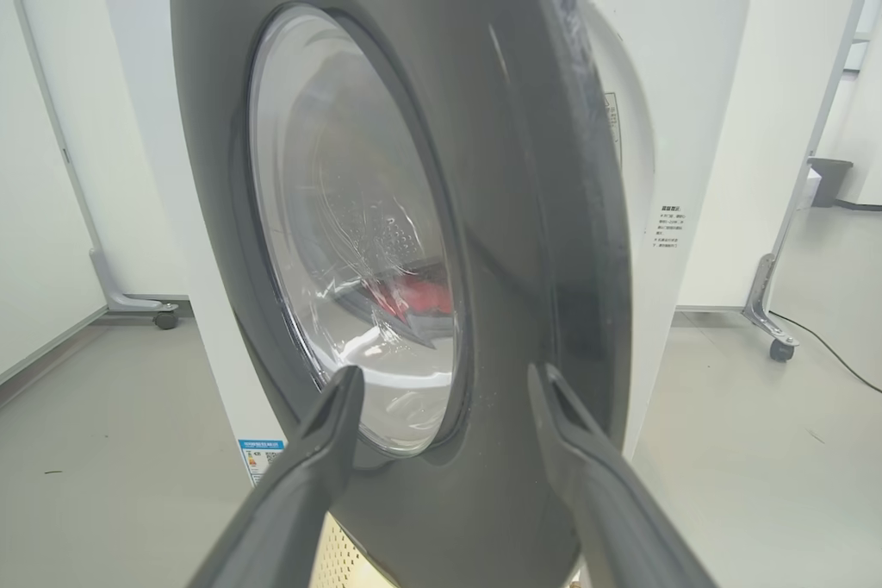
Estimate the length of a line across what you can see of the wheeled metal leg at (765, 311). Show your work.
Real size ≈ 22.5 cm
Edge pixels: (756, 273), (778, 360)
Size in the image = √((778 - 756)² + (360 - 273)²) = 90 px
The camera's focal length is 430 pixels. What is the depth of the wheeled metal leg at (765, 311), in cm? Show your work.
Distance = focal length × real size / size in the image = 430 × 22.5 / 90 = 107.5 cm
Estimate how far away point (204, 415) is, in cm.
84.9
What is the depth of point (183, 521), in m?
0.63
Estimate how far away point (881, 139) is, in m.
2.13
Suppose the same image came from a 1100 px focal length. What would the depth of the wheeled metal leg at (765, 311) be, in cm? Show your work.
Distance = focal length × real size / size in the image = 1100 × 22.5 / 90 = 275.0 cm
